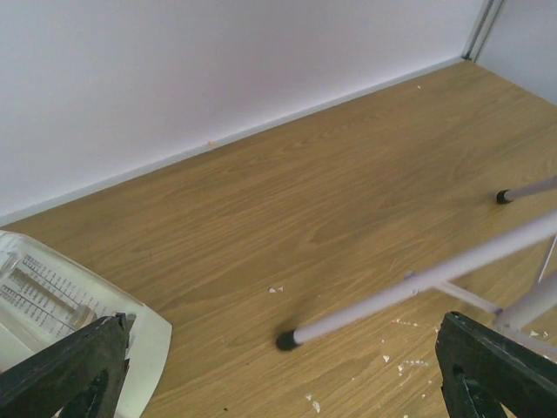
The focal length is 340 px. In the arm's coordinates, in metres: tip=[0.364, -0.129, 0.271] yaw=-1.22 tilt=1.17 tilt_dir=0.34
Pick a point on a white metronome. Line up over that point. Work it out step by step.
White metronome: pixel (50, 296)
Spot straight below the gripper: below the image
Error right in the image ≈ -0.146 m
Error up in the image ≈ 0.067 m
Image right, in the arm's axes = (cos(yaw), sin(yaw)) = (cos(-1.22), sin(-1.22)) = (0.344, -0.939)
Image up, in the arm's axes = (-sin(yaw), cos(yaw)) = (0.939, 0.344)
Move = error right × image right + error up × image up = -0.146 × (0.344, -0.939) + 0.067 × (0.939, 0.344) = (0.013, 0.160) m
Target = tip + move = (0.364, -0.129) + (0.013, 0.160) = (0.377, 0.031) m
Distance to move = √(0.013² + 0.160²) = 0.161 m
Lined up before the move (within 0.02 m)? 0.161 ≥ 0.02, so no
